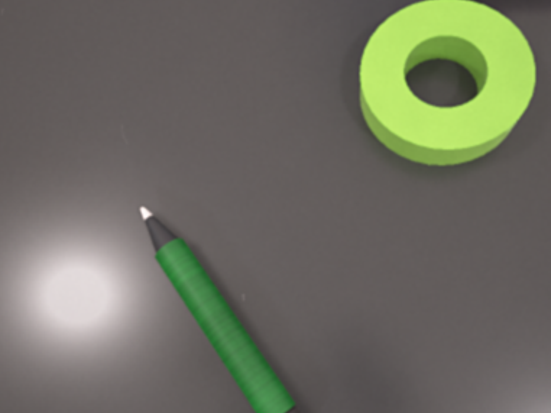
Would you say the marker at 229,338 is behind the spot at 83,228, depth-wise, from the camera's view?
No.
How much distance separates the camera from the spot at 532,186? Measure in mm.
Roughly 235 mm from the viewpoint.
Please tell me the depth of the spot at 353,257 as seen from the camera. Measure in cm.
The spot at 353,257 sits about 23.7 cm away.
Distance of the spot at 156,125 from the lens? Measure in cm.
About 26.3 cm from the camera.
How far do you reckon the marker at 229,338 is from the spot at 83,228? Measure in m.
approx 0.087 m
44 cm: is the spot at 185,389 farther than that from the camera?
No.
